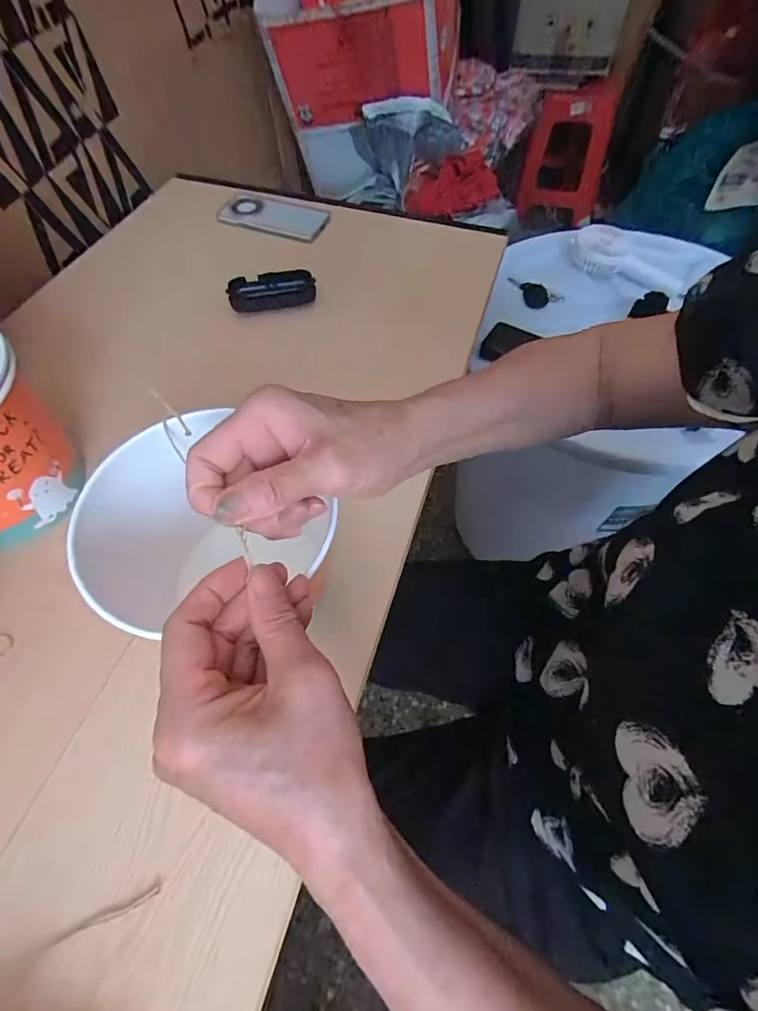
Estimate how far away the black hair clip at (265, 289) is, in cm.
57.9
